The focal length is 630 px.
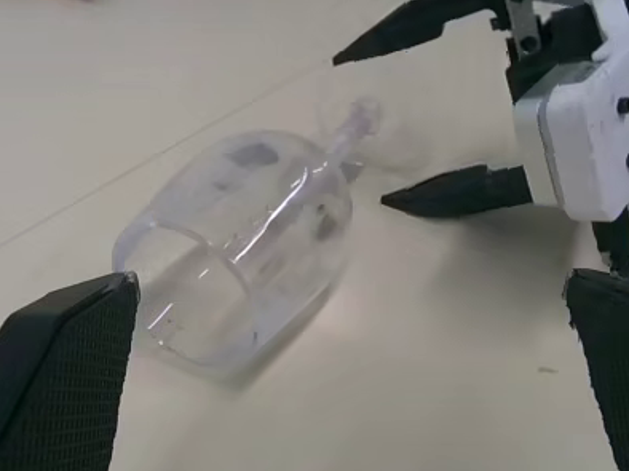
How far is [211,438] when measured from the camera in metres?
0.201

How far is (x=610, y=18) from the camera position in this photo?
0.221m

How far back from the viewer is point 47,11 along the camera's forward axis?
21.77 inches

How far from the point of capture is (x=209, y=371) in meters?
0.223

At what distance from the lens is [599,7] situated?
8.96 inches

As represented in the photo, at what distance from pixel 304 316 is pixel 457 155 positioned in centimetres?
15.8

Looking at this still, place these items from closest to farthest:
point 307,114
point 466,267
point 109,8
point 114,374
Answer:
point 114,374 < point 466,267 < point 307,114 < point 109,8

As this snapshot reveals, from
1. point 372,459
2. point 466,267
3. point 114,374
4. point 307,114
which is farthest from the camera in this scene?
point 307,114

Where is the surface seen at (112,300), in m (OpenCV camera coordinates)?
(-0.030, 0.010, 0.091)

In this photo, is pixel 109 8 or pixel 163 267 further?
pixel 109 8

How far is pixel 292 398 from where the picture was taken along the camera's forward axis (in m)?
0.216

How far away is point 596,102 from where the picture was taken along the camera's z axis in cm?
18.7

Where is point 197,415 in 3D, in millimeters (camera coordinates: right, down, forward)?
(-39, 60, 207)

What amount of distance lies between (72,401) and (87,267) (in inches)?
8.01

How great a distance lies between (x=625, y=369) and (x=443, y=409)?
0.438 feet

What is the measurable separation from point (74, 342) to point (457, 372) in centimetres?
17.6

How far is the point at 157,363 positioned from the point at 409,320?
0.098 metres

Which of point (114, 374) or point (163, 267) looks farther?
point (163, 267)

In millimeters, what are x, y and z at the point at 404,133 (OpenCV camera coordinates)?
(54, -61, 379)

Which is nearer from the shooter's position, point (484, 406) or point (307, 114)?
point (484, 406)

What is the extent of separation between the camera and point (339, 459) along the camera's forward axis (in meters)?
0.197

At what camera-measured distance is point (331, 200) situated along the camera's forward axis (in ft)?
0.842

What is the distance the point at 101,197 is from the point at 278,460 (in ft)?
0.575
